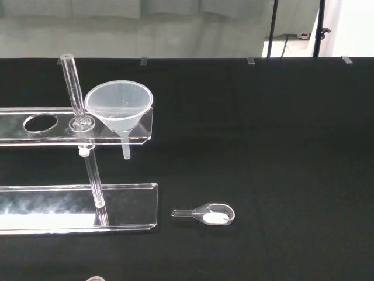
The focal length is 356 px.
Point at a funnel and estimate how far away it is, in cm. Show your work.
Position in the image: (120, 108)
Opposite edges: (107, 126), (151, 92)
Apparent span = √((151 − 107)² + (126 − 92)²) = 56 px
Actual span ≈ 7.6 cm
Depth = focal length × actual span ÷ apparent span = 356 × 7.6 ÷ 56 = 48.3 cm
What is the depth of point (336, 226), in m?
0.606
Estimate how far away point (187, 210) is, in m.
0.619
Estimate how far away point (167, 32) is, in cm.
133.0
